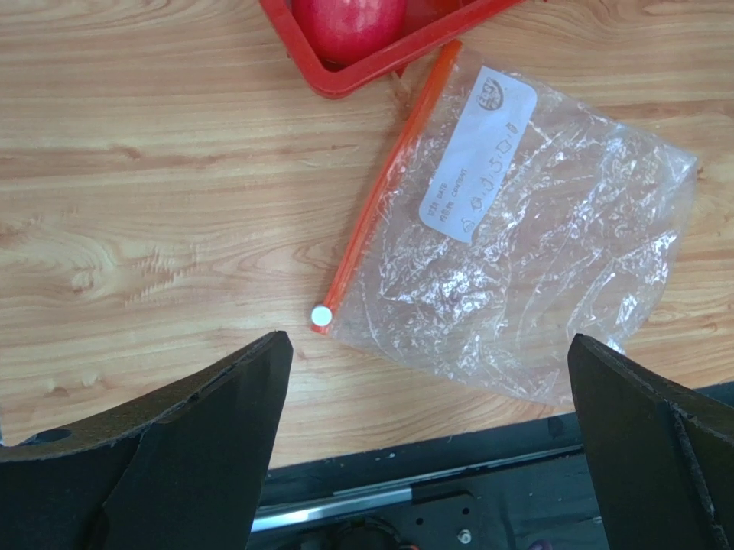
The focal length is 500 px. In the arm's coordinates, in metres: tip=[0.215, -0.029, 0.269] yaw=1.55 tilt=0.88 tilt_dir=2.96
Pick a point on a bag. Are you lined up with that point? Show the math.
Bag: at (511, 250)
Going straight down, the gripper lands at: (369, 297)
Error right in the image ≈ 0.122 m
Error up in the image ≈ 0.041 m
Image right, in the arm's axes = (cos(yaw), sin(yaw)) = (cos(1.55), sin(1.55)) = (0.021, 1.000)
Image up, in the arm's axes = (-sin(yaw), cos(yaw)) = (-1.000, 0.021)
Move = error right * image right + error up * image up = 0.122 * (0.021, 1.000) + 0.041 * (-1.000, 0.021) = (-0.038, 0.123) m
New position = tip + move = (0.215, -0.029) + (-0.038, 0.123) = (0.177, 0.094) m
Length of the move = sqrt((-0.038)^2 + 0.123^2) = 0.129 m
Lined up (within 0.02 m)? 0.129 >= 0.02, so no
